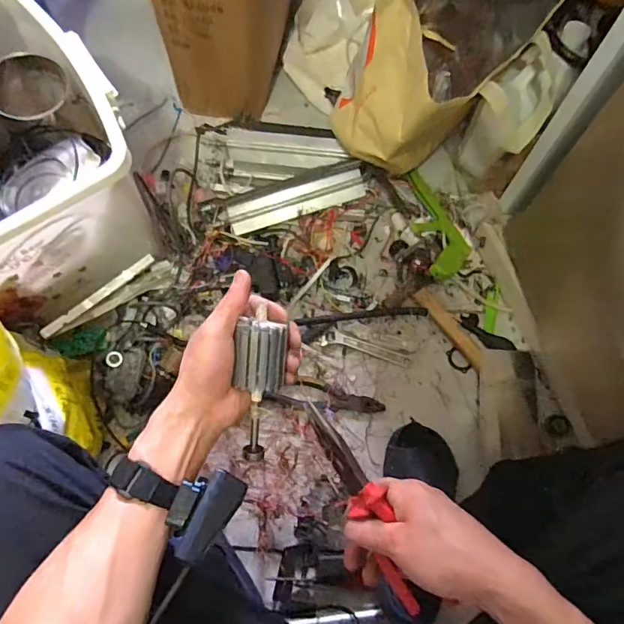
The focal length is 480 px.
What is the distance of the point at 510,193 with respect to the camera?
0.825 meters

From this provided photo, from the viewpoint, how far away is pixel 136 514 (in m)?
0.354

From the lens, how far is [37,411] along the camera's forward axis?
0.566 meters

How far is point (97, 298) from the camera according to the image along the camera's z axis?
76.6cm

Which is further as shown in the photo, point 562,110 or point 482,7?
point 482,7

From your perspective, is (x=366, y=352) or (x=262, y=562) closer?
(x=262, y=562)

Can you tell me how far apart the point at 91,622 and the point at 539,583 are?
0.295 metres

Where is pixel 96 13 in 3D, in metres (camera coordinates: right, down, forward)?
(-0.498, -0.690, 1.102)

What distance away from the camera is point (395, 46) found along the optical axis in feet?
2.102

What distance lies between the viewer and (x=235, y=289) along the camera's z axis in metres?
0.410

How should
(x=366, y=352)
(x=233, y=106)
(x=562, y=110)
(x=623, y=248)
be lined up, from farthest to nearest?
1. (x=233, y=106)
2. (x=366, y=352)
3. (x=562, y=110)
4. (x=623, y=248)

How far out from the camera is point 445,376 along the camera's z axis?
0.826 meters

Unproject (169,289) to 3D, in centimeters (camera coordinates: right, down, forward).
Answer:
(-26.0, -4.2, 86.8)

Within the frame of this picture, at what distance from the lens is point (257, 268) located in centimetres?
86.5

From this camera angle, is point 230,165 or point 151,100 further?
point 151,100

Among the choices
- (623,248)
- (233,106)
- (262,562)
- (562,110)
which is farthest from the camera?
(233,106)

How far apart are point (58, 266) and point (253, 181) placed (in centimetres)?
38.6

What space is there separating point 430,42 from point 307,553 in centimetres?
89.3

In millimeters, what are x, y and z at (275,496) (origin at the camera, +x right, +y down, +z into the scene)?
(-57, 287, 744)

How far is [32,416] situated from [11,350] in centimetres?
8.6

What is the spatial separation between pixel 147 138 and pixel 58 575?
35.16 inches

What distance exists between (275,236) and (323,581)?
1.913 ft

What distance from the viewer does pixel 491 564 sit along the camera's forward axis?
1.046 ft
